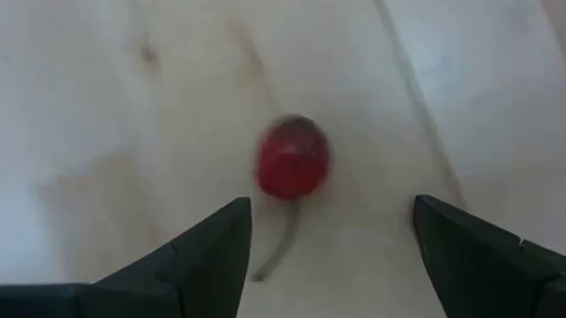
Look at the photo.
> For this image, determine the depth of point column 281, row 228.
about 0.116 m
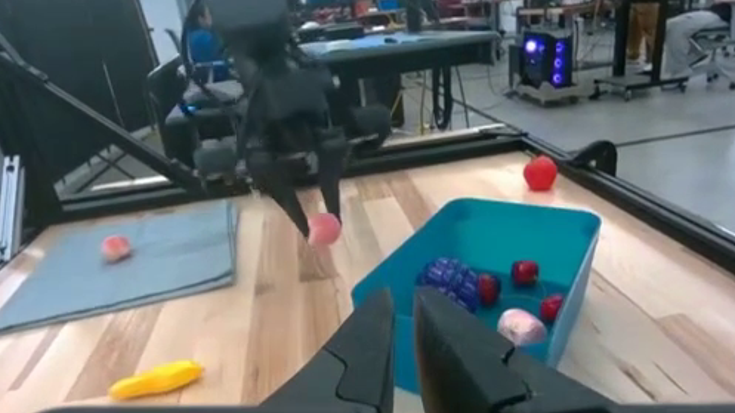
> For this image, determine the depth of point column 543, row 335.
about 0.322 m
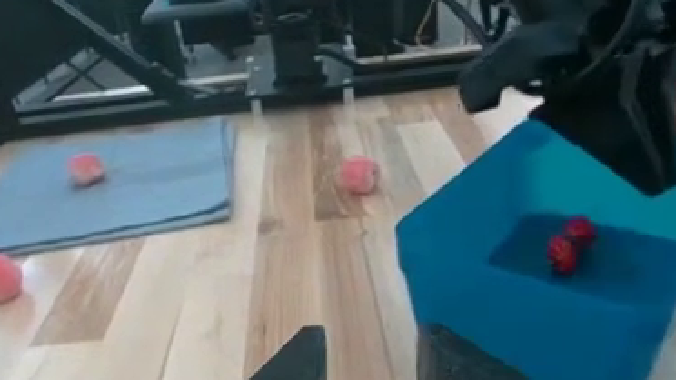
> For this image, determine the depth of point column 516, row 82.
about 0.294 m
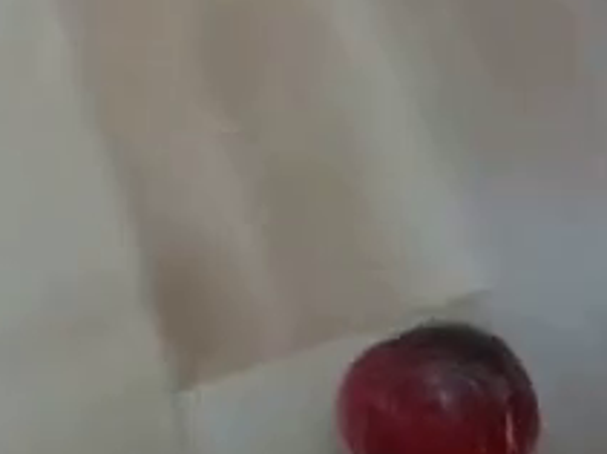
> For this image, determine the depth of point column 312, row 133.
about 0.138 m
